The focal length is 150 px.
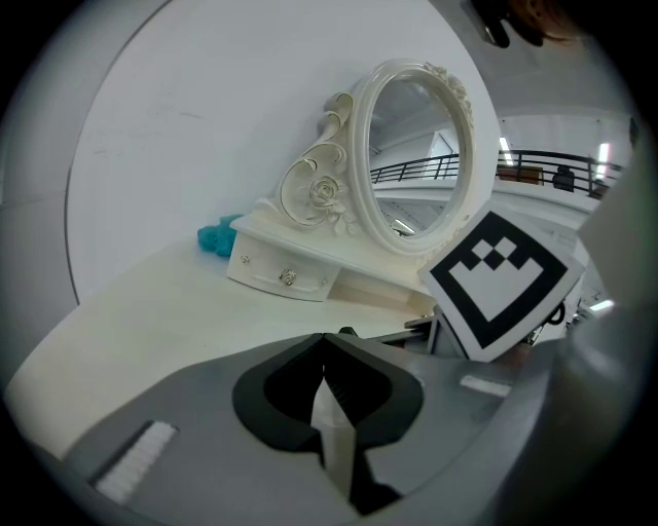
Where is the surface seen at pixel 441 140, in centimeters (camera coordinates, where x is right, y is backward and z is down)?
(309.5, -285.1, -319.6)

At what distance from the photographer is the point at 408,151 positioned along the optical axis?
3465mm

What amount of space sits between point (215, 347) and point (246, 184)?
0.985 ft

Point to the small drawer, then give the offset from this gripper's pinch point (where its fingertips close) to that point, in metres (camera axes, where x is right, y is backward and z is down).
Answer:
(284, 275), offset (-0.063, -0.101, -0.034)

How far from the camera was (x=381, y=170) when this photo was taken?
4.580 m

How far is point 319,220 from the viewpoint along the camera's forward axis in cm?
33.1

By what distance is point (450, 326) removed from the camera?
2.43 inches

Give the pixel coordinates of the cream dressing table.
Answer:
[155,308]

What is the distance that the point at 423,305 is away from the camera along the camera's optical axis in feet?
1.515

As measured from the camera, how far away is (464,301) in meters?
0.058

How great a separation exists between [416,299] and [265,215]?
1.745ft

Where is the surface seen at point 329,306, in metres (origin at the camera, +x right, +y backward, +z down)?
(0.011, -0.275, 0.082)

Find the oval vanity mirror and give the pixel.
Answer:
(410, 153)

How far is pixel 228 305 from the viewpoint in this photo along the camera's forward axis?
0.550 ft

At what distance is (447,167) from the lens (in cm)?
283.3

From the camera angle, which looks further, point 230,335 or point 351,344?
point 230,335

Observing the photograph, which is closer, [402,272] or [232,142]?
[232,142]

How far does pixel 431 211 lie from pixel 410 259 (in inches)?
192.14

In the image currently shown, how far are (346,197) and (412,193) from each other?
13.065 ft

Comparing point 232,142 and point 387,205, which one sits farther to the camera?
point 387,205
